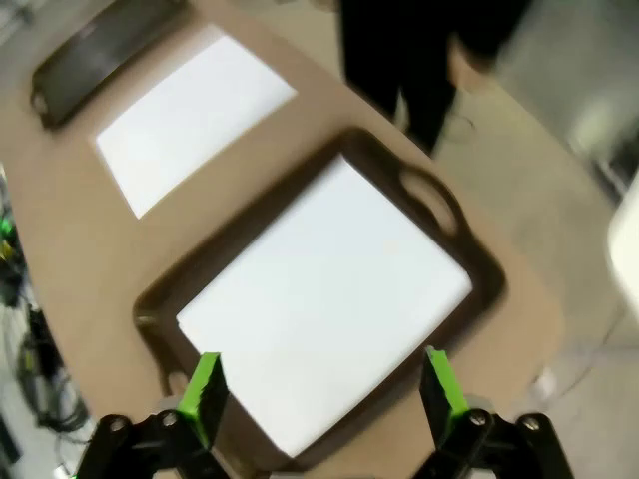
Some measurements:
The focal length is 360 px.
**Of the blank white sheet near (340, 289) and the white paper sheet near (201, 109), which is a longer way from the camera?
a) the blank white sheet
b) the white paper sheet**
b

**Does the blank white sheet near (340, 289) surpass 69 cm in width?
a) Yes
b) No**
b

